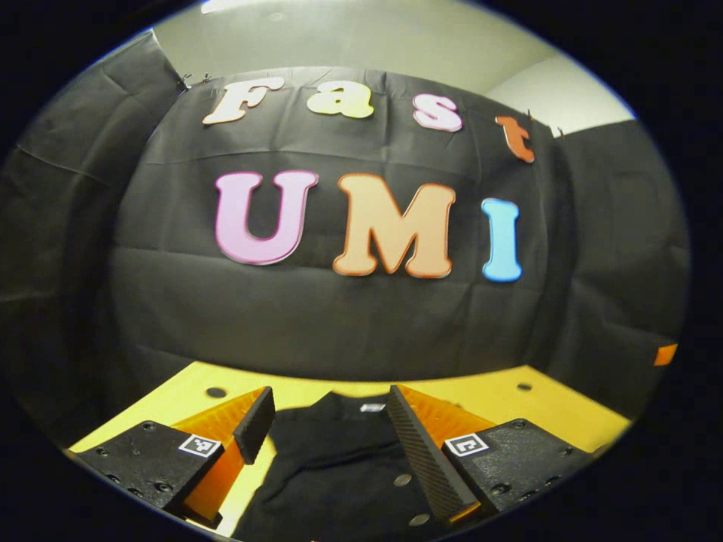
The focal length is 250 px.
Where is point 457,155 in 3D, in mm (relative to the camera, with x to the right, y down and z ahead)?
(327, -425, 653)

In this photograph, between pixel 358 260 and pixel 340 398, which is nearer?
pixel 340 398

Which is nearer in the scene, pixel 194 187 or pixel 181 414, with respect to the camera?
pixel 181 414

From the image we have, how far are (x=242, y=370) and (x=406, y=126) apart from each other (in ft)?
3.233

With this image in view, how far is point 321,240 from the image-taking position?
1.927ft

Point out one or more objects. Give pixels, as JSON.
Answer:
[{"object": "black fabric garment", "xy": [333, 467]}, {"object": "yellow wooden table", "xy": [529, 403]}]

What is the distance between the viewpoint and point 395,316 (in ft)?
1.977

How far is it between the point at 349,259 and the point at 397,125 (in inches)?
21.01

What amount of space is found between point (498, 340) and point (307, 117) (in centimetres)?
101.2

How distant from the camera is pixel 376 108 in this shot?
63.8cm

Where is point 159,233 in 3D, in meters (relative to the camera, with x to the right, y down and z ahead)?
(-0.600, -0.132, 0.518)

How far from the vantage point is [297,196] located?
58.5 centimetres

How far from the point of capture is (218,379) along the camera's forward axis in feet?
1.463

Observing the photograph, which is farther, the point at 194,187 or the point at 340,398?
the point at 194,187

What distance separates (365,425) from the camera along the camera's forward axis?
35.9cm

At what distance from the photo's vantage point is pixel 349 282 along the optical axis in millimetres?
590

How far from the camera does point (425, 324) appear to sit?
0.612 metres

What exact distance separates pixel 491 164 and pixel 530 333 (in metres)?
0.670
